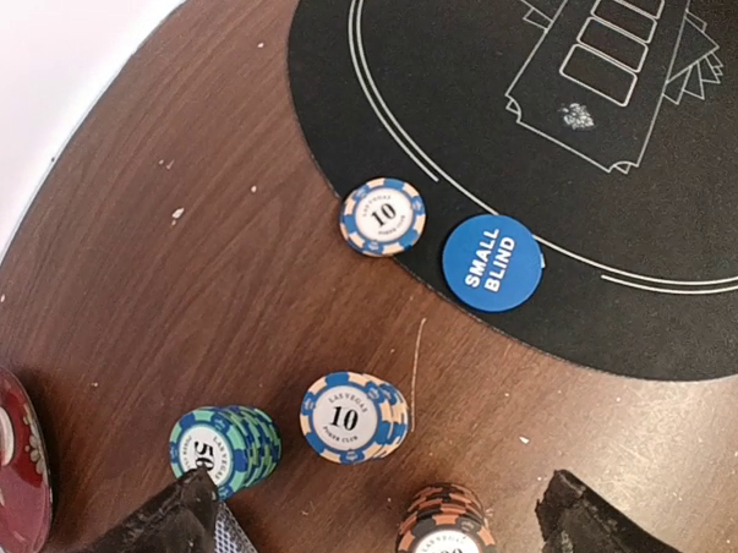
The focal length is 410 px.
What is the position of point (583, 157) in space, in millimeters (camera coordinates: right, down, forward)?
(117, -66, 200)

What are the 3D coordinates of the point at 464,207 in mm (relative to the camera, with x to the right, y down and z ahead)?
(49, -36, 205)

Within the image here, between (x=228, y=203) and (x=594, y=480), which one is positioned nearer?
(x=594, y=480)

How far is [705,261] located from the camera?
0.174 metres

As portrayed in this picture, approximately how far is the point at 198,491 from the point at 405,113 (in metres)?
0.212

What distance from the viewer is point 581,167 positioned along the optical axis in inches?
7.81

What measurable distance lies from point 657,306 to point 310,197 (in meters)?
0.196

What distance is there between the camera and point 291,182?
23.0cm

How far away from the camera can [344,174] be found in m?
0.222

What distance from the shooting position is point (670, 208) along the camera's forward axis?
184mm

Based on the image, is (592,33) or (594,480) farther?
(592,33)

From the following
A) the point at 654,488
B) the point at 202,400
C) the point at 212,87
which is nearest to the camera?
the point at 654,488

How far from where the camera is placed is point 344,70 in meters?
0.241

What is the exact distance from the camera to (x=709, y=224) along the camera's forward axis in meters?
0.177

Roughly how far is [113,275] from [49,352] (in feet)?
0.287

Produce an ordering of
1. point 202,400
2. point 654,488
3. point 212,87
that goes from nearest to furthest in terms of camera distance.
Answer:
point 654,488 → point 202,400 → point 212,87

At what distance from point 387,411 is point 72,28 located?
0.390 metres

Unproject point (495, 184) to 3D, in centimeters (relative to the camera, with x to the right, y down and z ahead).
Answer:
(6.6, -4.9, 20.5)

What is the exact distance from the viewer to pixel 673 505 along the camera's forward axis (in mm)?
150

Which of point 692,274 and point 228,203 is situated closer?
point 692,274

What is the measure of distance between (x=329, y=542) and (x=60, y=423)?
21.0 centimetres

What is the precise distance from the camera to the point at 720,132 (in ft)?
0.610

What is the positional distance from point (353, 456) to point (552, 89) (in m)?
0.226
